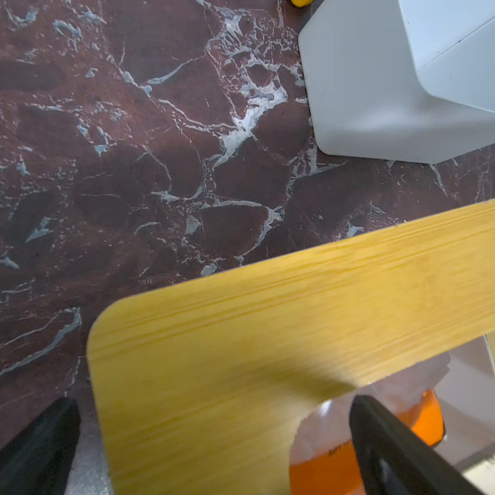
To grasp the yellow slotted lid at (317,308), the jaws have to slide right.
In image space, the end effector points at the yellow slotted lid at (317,308) after moving up.
